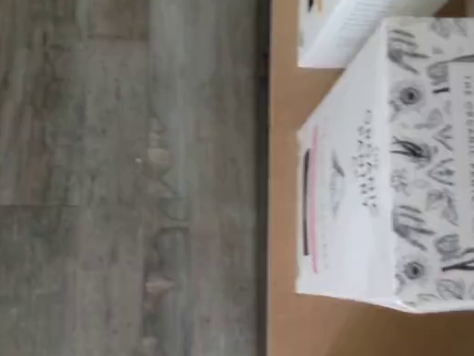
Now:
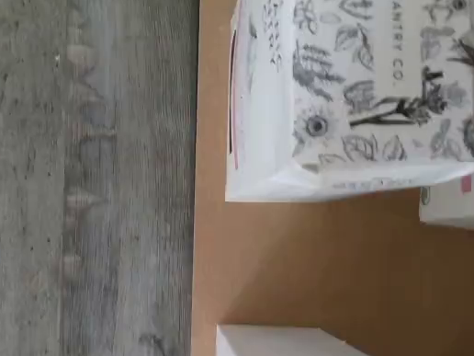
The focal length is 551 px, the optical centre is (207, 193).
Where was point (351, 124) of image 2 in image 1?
[442, 269]
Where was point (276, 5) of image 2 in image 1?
[369, 164]
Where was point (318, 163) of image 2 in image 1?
[417, 300]
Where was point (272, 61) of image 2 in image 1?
[364, 204]
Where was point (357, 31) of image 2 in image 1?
[443, 194]
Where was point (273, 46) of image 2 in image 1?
[366, 193]
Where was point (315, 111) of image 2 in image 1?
[413, 258]
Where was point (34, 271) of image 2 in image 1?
[117, 353]
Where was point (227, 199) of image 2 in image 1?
[297, 291]
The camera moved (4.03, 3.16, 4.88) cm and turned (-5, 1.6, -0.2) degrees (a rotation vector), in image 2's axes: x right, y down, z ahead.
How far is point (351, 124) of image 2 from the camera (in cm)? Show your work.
Match in image 1: (442, 269)
Lens distortion: small
With the camera's turn undone = (442, 269) rotated by (5, -1.6, 0.2) degrees = (422, 221)
Parallax in y = 221 − 124 = 97 px
Pixels from centre = 221 − 193 = 28 px
Depth = (focal length × move down − pixels from centre × move ahead) ÷ parallax = (551 × 3.16 − 28 × 4.88) ÷ 97 = (1741.16 − 136.64) ÷ 97 = 1604.52 ÷ 97 = 16.5 cm
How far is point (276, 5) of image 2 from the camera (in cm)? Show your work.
Match in image 1: (369, 164)
Lens distortion: small
With the camera's turn undone = (369, 164) rotated by (5, -1.6, 0.2) degrees = (354, 116)
Parallax in y = 116 − 5 = 111 px
Pixels from centre = 116 − 193 = -77 px
Depth = (focal length × move down − pixels from centre × move ahead) ÷ parallax = (551 × 3.16 − (-77) × 4.88) ÷ 111 = (1741.16 − (-375.76)) ÷ 111 = 2116.92 ÷ 111 = 19.1 cm
